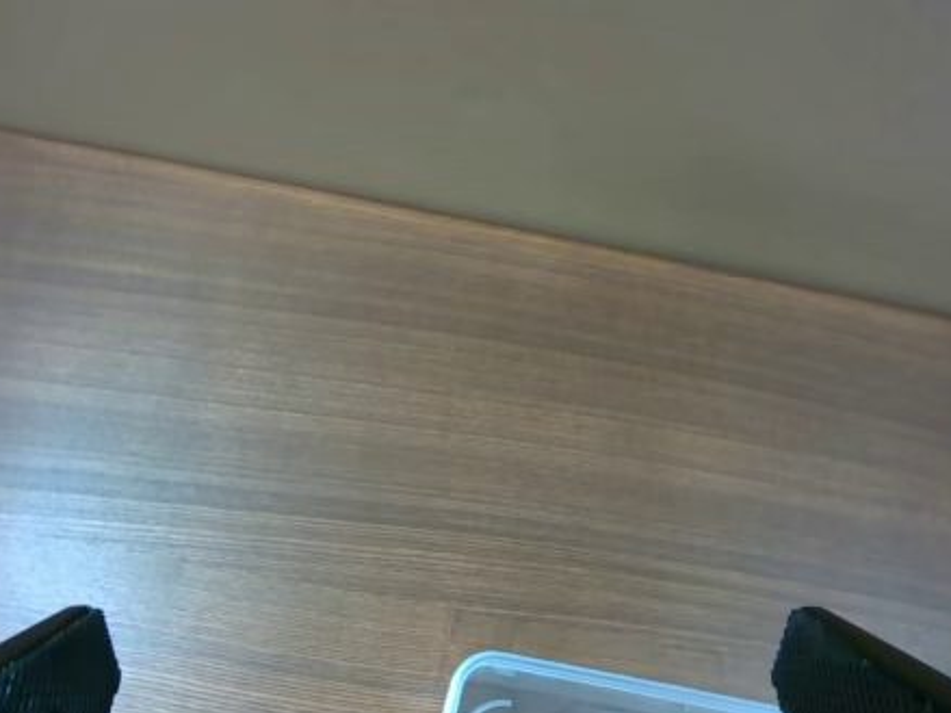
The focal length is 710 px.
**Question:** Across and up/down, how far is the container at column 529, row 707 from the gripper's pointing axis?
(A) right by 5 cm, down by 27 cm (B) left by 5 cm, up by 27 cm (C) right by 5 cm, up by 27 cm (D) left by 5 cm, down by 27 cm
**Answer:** A

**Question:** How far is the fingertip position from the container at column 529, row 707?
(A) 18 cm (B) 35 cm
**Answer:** B

